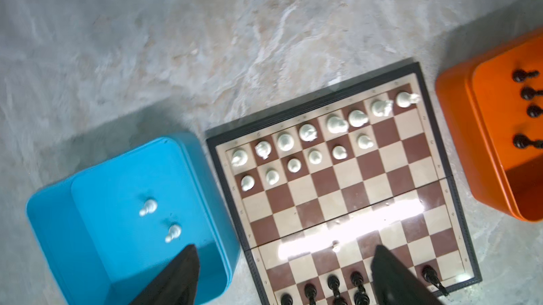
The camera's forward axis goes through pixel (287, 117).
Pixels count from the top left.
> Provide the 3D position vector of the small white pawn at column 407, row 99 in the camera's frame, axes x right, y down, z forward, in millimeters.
(150, -30, 279)
